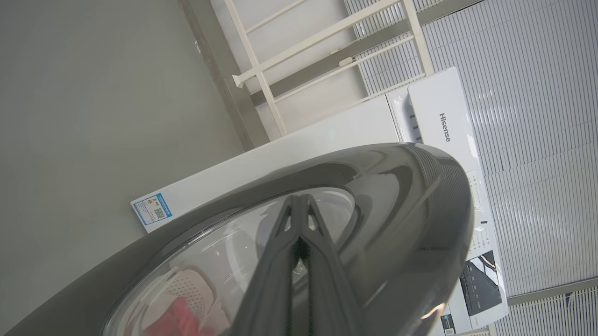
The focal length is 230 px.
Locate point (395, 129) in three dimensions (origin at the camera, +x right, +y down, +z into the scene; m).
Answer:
(0.191, -0.102, 0.457)

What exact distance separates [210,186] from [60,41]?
0.522 m

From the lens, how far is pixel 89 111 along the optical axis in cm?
56.4

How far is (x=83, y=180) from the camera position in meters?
0.526

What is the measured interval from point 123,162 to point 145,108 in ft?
0.726

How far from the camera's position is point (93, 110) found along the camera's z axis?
57.6 cm

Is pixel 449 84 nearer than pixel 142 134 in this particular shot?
Yes

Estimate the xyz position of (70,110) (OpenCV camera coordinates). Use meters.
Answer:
(-0.558, -0.168, 0.520)

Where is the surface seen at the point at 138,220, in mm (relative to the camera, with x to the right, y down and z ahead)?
(-458, 117, 630)

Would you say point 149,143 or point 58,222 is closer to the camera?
point 58,222

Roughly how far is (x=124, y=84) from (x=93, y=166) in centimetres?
29.2

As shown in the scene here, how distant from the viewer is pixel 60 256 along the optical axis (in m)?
0.449

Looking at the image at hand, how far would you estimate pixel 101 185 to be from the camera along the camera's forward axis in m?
0.563

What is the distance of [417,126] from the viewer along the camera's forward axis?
45.5 cm

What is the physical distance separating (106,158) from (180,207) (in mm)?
247

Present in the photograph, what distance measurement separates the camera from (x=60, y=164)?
48.5cm

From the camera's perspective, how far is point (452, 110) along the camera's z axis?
44.7 cm

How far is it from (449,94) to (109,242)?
845 mm

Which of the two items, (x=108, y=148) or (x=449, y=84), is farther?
(x=108, y=148)

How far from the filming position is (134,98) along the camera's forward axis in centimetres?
70.8

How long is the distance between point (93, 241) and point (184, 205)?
22.2 cm
